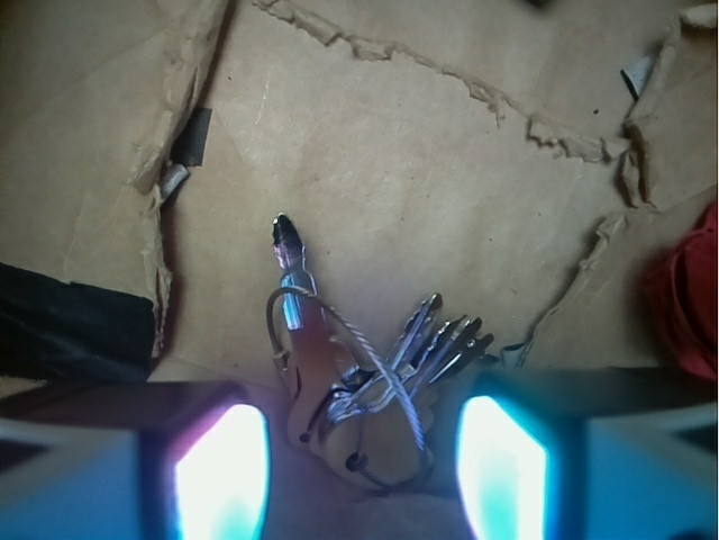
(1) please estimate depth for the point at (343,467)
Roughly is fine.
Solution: Close to 0.10 m.
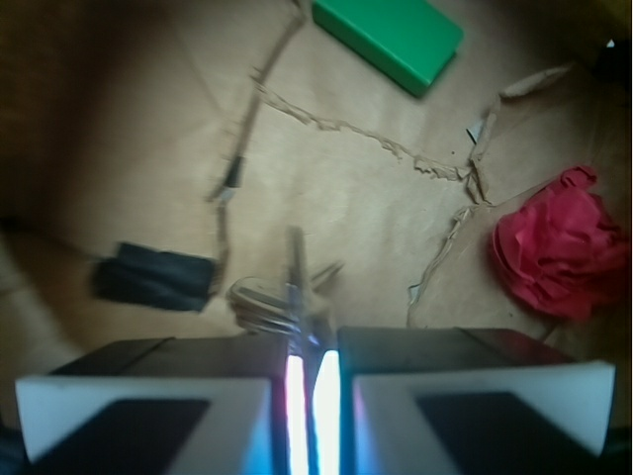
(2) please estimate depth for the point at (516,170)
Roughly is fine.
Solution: Close to 0.14 m.
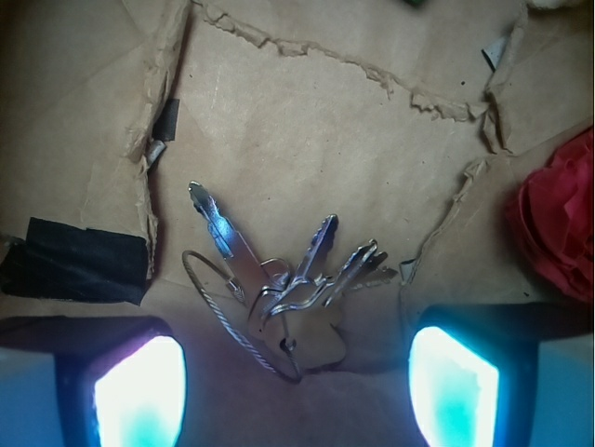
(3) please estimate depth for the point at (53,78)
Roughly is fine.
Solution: Close to 0.10 m.
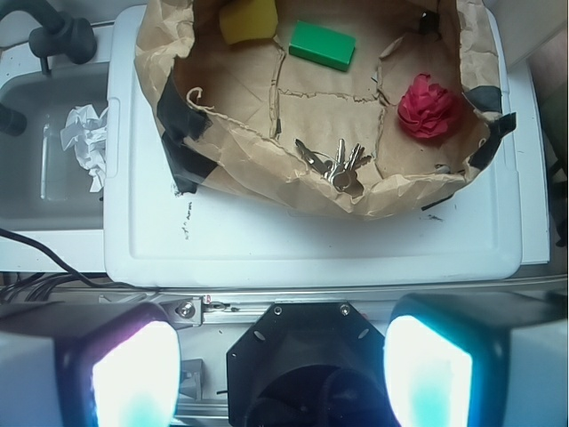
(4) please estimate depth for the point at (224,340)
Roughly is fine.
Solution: Close to 0.27 m.
